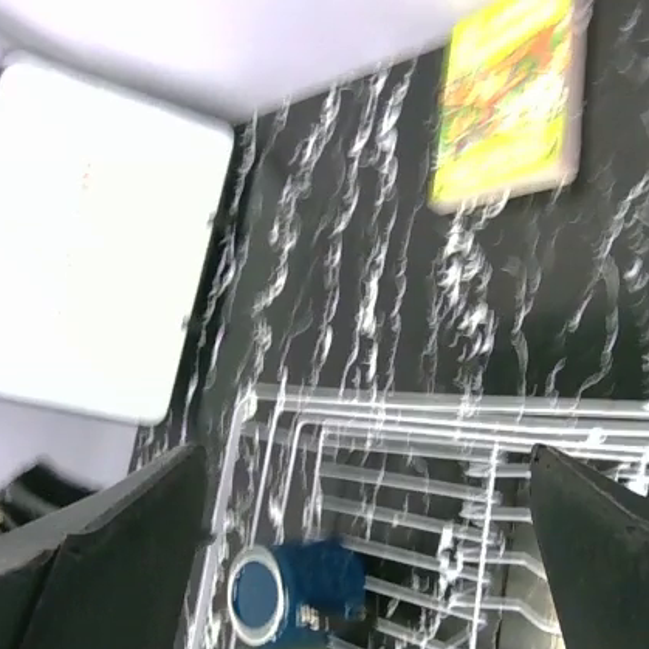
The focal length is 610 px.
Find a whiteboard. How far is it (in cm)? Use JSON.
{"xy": [59, 309], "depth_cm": 74.3}
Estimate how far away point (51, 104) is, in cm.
75.8
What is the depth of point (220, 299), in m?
0.80
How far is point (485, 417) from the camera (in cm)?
51.2
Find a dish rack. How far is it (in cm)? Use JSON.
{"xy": [417, 479], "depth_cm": 54.0}
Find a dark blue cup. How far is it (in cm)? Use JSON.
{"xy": [290, 589], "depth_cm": 46.5}
